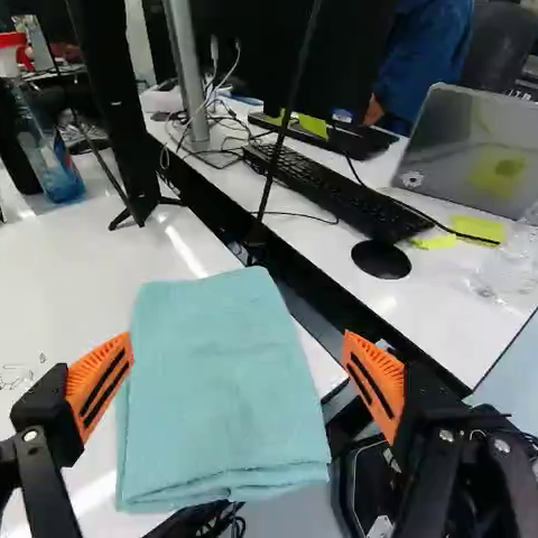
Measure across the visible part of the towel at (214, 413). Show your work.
Physical size ≈ 24.4 cm
Edge pixels: (198, 279), (225, 498)
Size in the image = √((225 − 198)² + (498 − 279)²) = 221 px
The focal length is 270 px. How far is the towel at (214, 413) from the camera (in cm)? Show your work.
Depth = focal length × physical size / size in the image = 270 × 24.4 / 221 = 29.8 cm
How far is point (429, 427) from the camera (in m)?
0.10
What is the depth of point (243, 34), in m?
0.53
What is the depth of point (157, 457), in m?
0.24
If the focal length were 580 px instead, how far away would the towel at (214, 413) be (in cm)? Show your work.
Depth = focal length × physical size / size in the image = 580 × 24.4 / 221 = 64.0 cm
